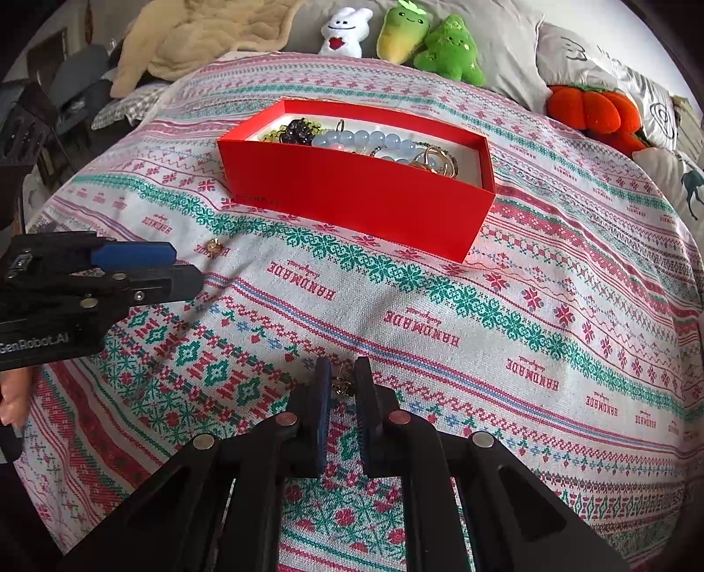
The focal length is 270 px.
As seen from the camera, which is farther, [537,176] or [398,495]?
[537,176]

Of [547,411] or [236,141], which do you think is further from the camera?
[236,141]

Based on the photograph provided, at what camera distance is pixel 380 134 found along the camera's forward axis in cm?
17.2

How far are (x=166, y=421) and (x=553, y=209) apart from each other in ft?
1.12

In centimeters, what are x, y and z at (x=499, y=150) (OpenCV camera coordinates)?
(19.9, -18.9, 26.8)

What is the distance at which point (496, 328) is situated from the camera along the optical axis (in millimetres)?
138

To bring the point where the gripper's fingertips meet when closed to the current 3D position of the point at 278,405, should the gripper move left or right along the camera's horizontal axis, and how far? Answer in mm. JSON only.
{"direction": "left", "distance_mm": 32}

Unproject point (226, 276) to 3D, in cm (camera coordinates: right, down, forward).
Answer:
(-7.2, -1.2, 15.4)

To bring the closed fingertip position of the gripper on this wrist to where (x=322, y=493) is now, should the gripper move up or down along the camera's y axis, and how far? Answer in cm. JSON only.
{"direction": "down", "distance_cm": 4.0}

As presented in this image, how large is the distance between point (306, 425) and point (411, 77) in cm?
49.3

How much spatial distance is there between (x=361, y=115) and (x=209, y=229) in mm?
156

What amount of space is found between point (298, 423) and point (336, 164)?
0.14 m

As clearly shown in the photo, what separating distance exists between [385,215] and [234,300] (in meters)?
0.10

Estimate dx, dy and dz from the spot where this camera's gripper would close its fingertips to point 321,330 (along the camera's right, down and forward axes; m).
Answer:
(-0.013, -0.019, 0.011)

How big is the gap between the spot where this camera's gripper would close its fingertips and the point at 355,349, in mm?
12

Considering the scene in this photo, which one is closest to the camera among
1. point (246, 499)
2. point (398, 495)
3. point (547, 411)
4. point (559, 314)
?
point (246, 499)

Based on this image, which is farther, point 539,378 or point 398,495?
point 539,378

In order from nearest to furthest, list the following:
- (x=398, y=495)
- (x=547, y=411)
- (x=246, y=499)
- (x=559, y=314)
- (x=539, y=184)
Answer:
(x=246, y=499), (x=398, y=495), (x=547, y=411), (x=559, y=314), (x=539, y=184)

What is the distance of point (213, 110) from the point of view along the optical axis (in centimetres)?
30.4

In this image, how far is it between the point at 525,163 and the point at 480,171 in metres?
0.19

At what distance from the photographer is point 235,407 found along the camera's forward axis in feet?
0.36

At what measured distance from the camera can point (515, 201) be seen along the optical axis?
206 mm

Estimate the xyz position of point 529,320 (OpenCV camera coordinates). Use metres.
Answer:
(0.116, 0.015, 0.141)

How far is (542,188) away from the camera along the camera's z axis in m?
0.23

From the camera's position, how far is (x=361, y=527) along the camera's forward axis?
0.08m

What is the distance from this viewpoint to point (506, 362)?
12.7cm

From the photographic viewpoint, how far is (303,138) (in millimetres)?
172
